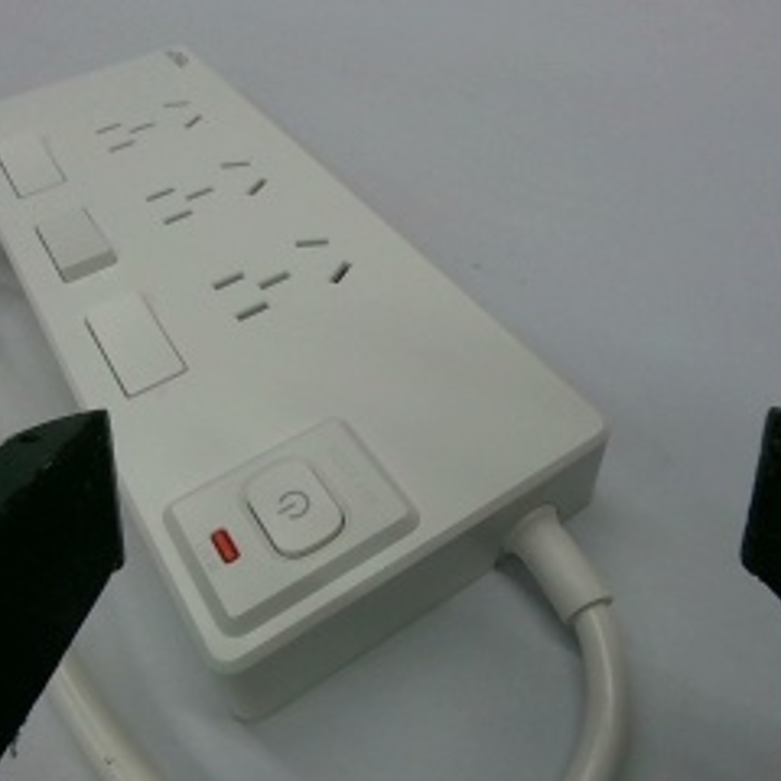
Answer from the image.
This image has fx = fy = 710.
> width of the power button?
0.5 inches
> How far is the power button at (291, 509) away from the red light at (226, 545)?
0.5 inches
